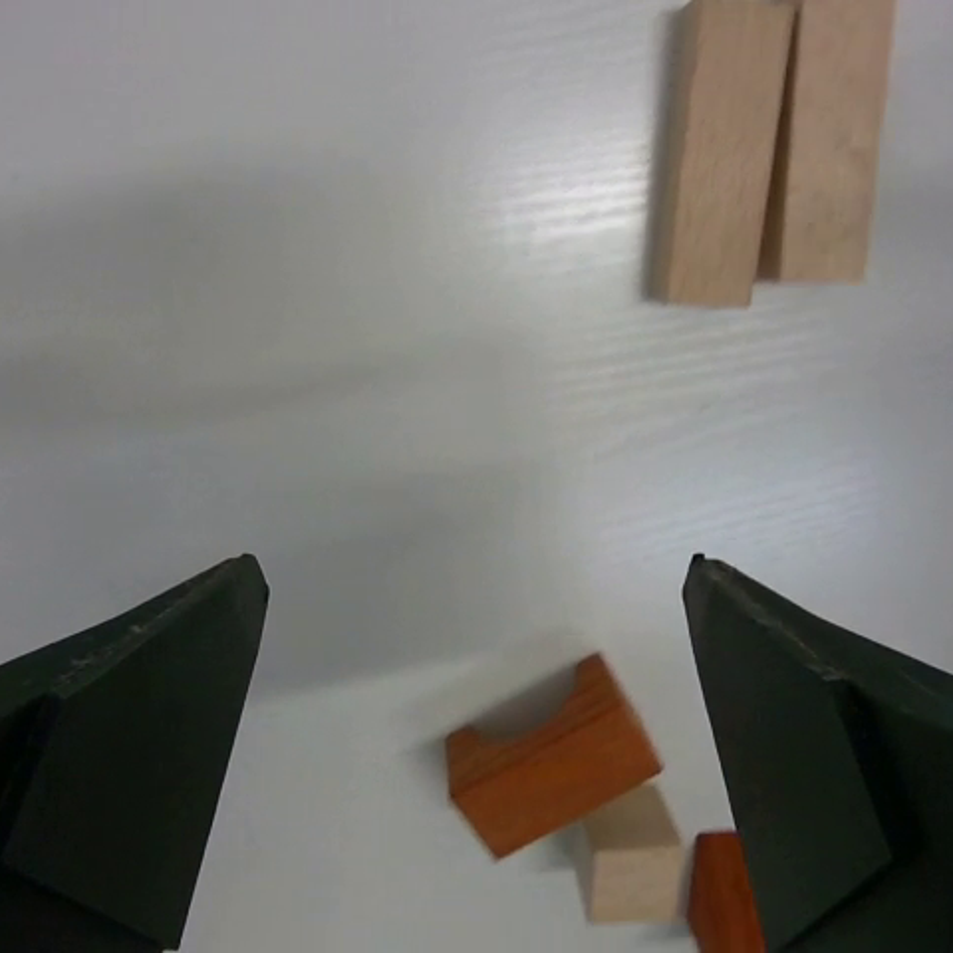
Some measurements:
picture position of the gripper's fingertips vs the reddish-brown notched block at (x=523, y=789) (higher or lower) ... Higher.
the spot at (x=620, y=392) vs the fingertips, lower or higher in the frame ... Higher.
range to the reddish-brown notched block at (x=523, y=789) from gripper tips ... 11.0 cm.
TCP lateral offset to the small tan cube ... 4.6 cm right.
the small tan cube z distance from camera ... 24.3 cm.
